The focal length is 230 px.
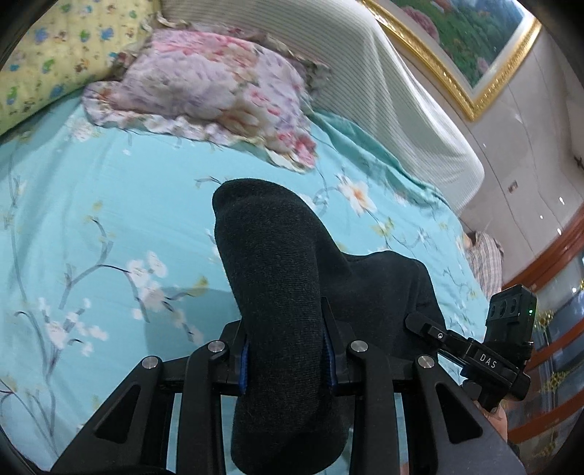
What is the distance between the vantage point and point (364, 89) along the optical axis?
44.3cm

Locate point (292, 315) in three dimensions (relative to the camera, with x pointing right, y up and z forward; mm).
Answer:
(2, -29, 90)

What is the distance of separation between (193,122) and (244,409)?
0.40 m

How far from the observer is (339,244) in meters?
0.35

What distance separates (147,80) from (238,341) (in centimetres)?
42.1

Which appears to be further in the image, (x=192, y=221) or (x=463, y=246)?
(x=463, y=246)

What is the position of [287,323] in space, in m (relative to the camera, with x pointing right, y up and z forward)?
(0.000, -0.032, 0.089)

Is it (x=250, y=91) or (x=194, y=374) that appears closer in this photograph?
(x=194, y=374)

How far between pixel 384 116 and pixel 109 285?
68.6 cm

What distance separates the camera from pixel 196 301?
0.651ft

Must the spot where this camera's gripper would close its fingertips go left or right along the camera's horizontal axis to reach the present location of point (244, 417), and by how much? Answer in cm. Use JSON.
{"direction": "left", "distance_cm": 1.7}

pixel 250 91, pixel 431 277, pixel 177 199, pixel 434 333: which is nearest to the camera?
pixel 434 333

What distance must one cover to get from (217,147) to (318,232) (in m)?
0.29

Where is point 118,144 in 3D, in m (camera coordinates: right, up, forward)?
(-0.245, 0.148, 0.235)

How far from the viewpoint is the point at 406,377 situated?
6.3 cm

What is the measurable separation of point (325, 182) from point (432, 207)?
48.7 centimetres

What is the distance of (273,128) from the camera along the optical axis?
0.38m

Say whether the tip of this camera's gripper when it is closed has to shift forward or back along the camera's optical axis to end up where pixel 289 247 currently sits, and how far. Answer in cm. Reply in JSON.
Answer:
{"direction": "back", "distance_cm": 2.4}

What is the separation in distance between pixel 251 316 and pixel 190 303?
0.13 metres

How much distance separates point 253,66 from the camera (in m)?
0.33

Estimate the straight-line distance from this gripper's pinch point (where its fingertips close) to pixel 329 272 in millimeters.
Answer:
34

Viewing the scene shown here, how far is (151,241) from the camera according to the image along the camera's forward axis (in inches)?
8.06

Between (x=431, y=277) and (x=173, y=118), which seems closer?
(x=173, y=118)

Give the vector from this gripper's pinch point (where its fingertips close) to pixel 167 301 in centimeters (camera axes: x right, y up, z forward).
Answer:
(-11.0, -1.7, 5.2)

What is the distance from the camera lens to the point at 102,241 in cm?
17.3

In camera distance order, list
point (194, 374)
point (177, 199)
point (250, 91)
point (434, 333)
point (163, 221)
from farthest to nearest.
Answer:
point (250, 91) → point (177, 199) → point (163, 221) → point (434, 333) → point (194, 374)

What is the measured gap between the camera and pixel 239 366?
73 millimetres
